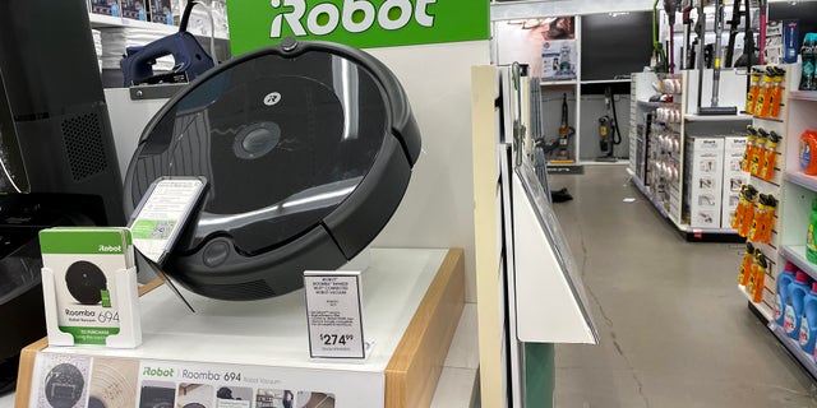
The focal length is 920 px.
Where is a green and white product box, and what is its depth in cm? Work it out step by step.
Location: (89, 286)
Endpoints: (75, 227), (104, 344)
Size in pixels = sqrt((104 - 75)^2 + (344 - 227)^2) = 121 px
Physical size: about 12.3 cm
Distance = focal length * physical size / size in pixels = 920 * 12.3 / 121 = 93.5 cm
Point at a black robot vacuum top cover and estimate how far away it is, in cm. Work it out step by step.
Location: (281, 165)
Endpoints: (166, 262), (398, 83)
Size in pixels = sqrt((398 - 166)^2 + (262 - 83)^2) = 293 px
Physical size: about 31.3 cm
Distance = focal length * physical size / size in pixels = 920 * 31.3 / 293 = 98.3 cm
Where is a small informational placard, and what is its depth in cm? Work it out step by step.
Location: (164, 214)
Endpoints: (142, 254), (188, 177)
Size in pixels = sqrt((188 - 142)^2 + (254 - 177)^2) = 90 px
Physical size: about 9.3 cm
Distance = focal length * physical size / size in pixels = 920 * 9.3 / 90 = 95.1 cm
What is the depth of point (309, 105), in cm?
101.5
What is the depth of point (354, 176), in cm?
94.9
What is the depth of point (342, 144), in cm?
97.9
